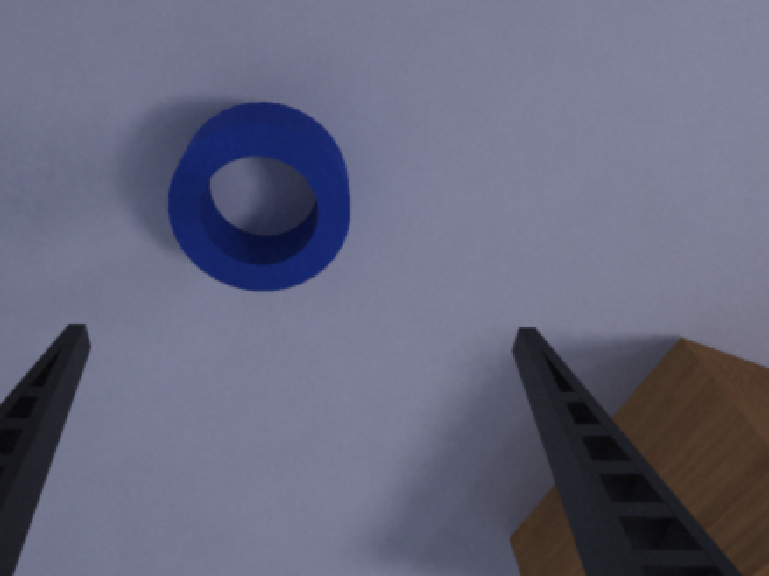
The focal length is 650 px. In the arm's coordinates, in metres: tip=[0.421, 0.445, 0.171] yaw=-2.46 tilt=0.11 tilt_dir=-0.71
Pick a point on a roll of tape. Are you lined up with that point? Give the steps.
Roll of tape: pixel (237, 245)
Going straight down, the gripper lands at: (307, 171)
Error right in the image: about -0.019 m
Error up in the image: about -0.019 m
Image right, in the arm's axes = (cos(yaw), sin(yaw)) = (cos(-2.46), sin(-2.46)) = (-0.777, -0.630)
Image up, in the arm's axes = (-sin(yaw), cos(yaw)) = (0.630, -0.777)
Move = error right * image right + error up * image up = -0.019 * (-0.777, -0.630) + (-0.019) * (0.630, -0.777) = (0.003, 0.027) m
Goal = tip + move = (0.421, 0.445) + (0.003, 0.027) = (0.424, 0.472) m
Distance to move = sqrt(0.003^2 + 0.027^2) = 0.027 m
Lined up (within 0.02 m)? 0.027 >= 0.02, so no
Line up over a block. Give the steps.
Block: pixel (741, 489)
Going straight down, the gripper lands at: (307, 171)
Error right in the image: about 0.119 m
Error up in the image: about -0.067 m
Image right, in the arm's axes = (cos(yaw), sin(yaw)) = (cos(-2.46), sin(-2.46)) = (-0.777, -0.630)
Image up, in the arm's axes = (-sin(yaw), cos(yaw)) = (0.630, -0.777)
Move = error right * image right + error up * image up = 0.119 * (-0.777, -0.630) + (-0.067) * (0.630, -0.777) = (-0.135, -0.023) m
Goal = tip + move = (0.421, 0.445) + (-0.135, -0.023) = (0.286, 0.422) m
Distance to move = sqrt((-0.135)^2 + (-0.023)^2) = 0.137 m
Lined up before the move (within 0.02 m)? 0.137 >= 0.02, so no
